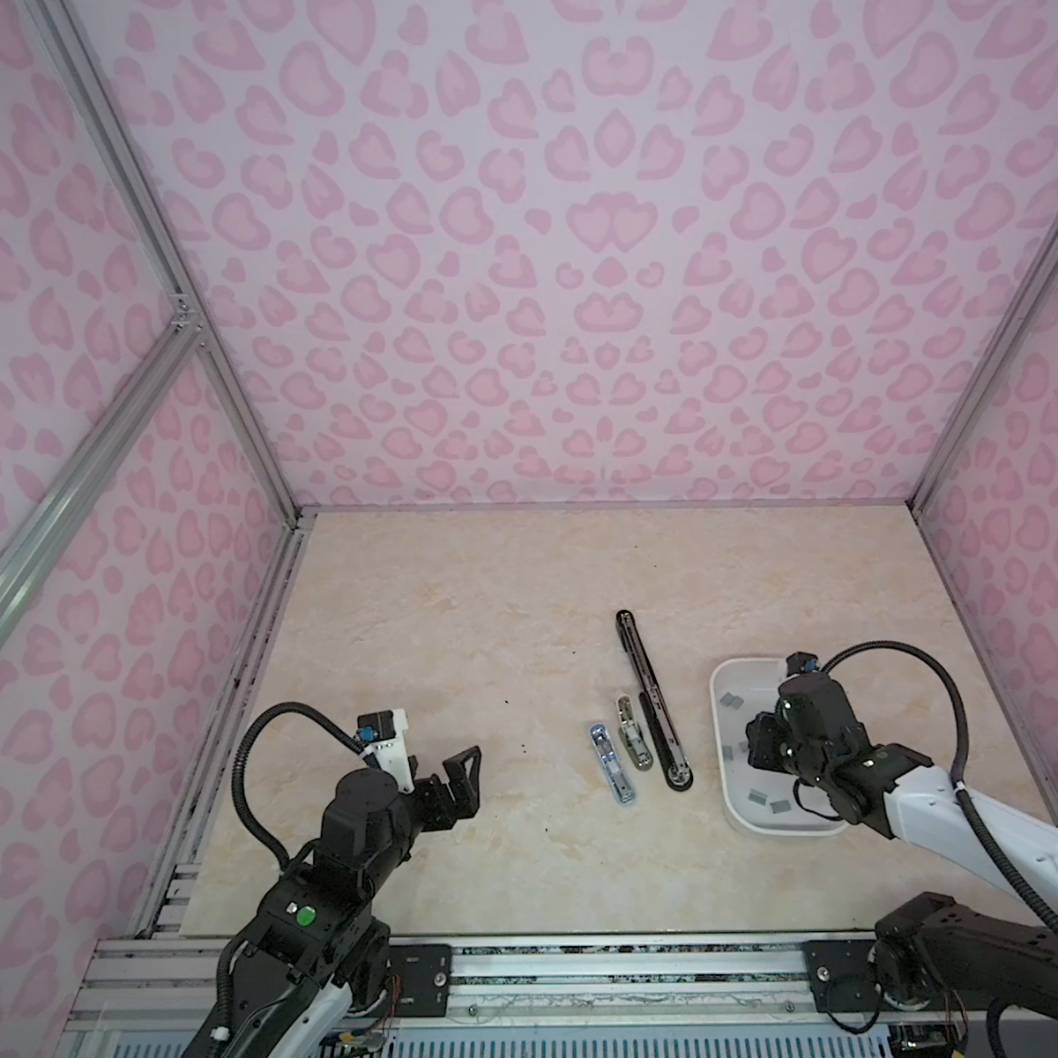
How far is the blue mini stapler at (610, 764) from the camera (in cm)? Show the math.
Physical size ≈ 11.7 cm
Edges: (593, 723), (628, 806)
Size in pixels = √((628 − 593)² + (806 − 723)²) = 90 px
Focal length ≈ 660 px
Distance from the camera = focal length × physical size ÷ size in pixels = 660 × 11.7 ÷ 90 = 85.8 cm
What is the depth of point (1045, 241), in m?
0.897
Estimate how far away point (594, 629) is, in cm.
106.1
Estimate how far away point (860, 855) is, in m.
0.844
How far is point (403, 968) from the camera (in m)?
0.755
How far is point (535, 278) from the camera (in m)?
0.945
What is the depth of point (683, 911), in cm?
80.1
